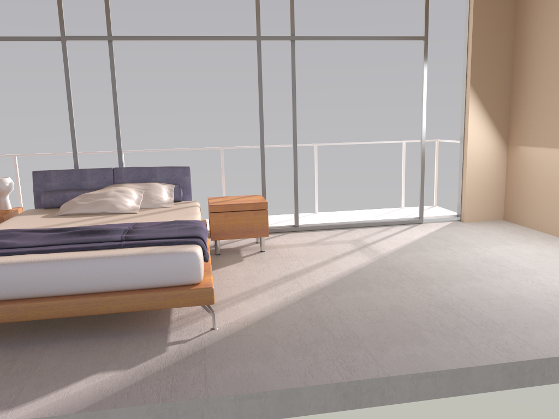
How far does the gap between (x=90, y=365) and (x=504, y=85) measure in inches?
231

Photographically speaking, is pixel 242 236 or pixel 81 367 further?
pixel 242 236

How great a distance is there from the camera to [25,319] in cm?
314

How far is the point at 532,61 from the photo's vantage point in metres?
5.89

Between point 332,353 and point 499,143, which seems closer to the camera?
point 332,353

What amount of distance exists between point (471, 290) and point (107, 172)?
3887 millimetres

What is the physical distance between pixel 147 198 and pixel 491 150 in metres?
4.46

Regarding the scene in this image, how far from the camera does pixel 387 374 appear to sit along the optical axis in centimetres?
272

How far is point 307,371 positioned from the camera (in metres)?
2.77

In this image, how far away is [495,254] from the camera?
500 centimetres

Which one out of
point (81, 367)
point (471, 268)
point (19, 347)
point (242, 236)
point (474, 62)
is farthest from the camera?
point (474, 62)

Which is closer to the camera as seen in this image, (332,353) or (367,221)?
(332,353)

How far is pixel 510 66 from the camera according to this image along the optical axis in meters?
6.27

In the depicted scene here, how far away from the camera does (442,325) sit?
333 cm

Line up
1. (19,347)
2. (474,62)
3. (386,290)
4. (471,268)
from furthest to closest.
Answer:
(474,62) > (471,268) > (386,290) > (19,347)

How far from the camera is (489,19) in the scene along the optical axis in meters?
6.11

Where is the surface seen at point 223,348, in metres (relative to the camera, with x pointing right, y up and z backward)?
(-0.36, -0.89, -3.08)

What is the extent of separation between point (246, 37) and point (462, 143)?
3.15 meters

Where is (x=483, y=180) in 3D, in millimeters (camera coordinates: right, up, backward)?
(2731, 384, -6485)

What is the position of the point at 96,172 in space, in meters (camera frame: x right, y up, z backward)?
(-2.02, 0.41, -5.33)

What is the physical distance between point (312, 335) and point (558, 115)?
419 cm

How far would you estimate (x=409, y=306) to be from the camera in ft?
12.1

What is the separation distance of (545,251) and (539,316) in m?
1.92
